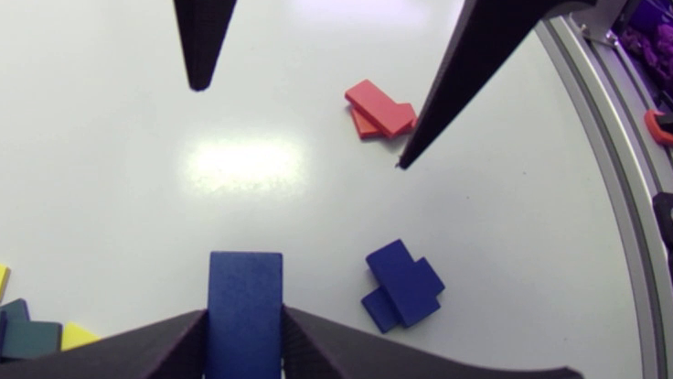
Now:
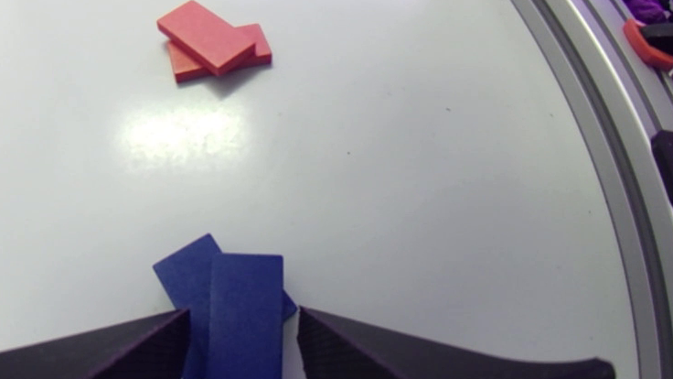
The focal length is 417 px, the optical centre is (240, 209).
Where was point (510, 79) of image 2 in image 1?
[562, 152]
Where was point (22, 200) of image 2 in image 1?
[256, 207]
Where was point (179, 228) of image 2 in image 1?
[372, 235]
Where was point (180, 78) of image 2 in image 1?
[363, 136]
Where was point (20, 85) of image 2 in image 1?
[237, 121]
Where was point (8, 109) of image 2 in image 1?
[230, 138]
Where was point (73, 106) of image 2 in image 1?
[287, 144]
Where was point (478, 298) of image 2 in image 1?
[539, 291]
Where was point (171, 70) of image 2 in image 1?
[354, 129]
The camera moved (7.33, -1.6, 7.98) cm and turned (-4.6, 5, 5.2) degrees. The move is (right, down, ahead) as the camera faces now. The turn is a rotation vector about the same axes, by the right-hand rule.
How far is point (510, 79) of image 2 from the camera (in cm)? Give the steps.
In image 1: (562, 152)
Lens distortion: too large to triangulate
Estimated depth ≈ 17.0 cm
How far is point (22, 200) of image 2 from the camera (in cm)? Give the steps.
In image 1: (256, 207)
Lens distortion: too large to triangulate
Estimated depth ≈ 14.7 cm
